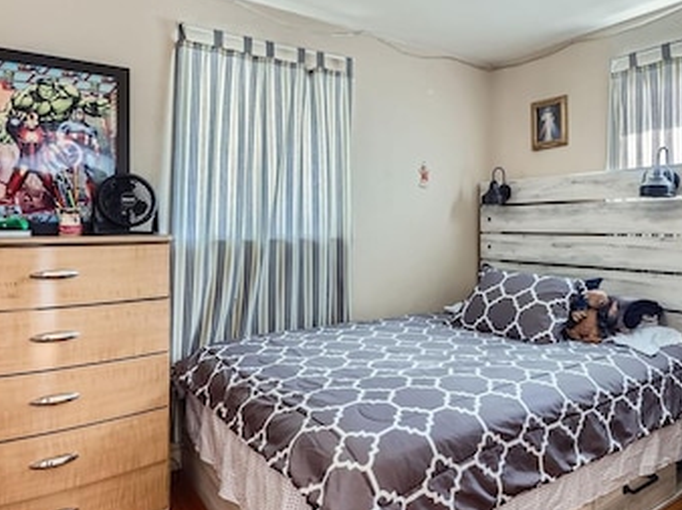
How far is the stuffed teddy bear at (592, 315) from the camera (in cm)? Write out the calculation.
Opposite edges: (592, 289), (592, 343)
True span ≈ 27.0 cm
Span in pixels = 343 - 289 = 54 px
Focal length ≈ 530 px
Distance from the camera = focal length × true span / span in pixels = 530 × 27.0 / 54 = 265.0 cm
